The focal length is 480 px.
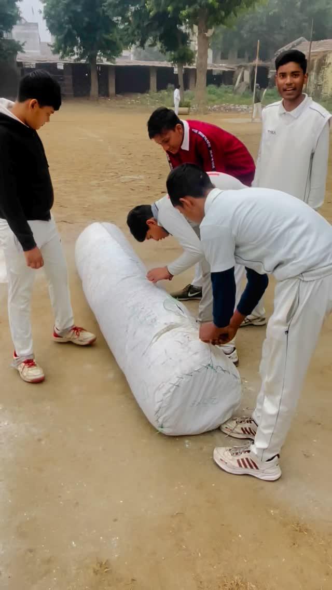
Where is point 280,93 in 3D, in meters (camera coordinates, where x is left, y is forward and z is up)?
(-0.70, 2.97, 1.23)

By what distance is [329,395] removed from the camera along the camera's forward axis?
3.07 m

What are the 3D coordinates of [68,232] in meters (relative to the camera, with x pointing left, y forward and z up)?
(1.19, 5.93, 0.76)

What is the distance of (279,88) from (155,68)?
32.3 m

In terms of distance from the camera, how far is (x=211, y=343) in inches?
98.7

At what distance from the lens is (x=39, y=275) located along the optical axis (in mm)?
4812

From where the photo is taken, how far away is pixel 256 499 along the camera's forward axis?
2.30m

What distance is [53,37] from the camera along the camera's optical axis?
29.8 m

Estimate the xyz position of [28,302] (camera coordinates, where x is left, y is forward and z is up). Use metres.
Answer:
(0.87, 3.08, -0.04)

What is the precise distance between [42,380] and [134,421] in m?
0.73

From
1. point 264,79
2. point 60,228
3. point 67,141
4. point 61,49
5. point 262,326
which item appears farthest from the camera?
point 264,79

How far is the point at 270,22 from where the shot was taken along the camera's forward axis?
4091 cm

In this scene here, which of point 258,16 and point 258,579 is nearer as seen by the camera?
point 258,579

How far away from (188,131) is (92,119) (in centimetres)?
1809

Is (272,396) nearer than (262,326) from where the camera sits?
Yes

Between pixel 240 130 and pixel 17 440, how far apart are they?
1512 cm

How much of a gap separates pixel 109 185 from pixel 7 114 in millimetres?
5905

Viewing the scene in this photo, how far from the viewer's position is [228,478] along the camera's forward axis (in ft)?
7.93

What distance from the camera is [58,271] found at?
128 inches

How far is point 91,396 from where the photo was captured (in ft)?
9.96

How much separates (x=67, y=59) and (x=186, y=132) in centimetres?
3358

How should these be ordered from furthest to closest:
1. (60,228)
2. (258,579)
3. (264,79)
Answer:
(264,79) > (60,228) > (258,579)

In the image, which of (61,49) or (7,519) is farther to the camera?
(61,49)
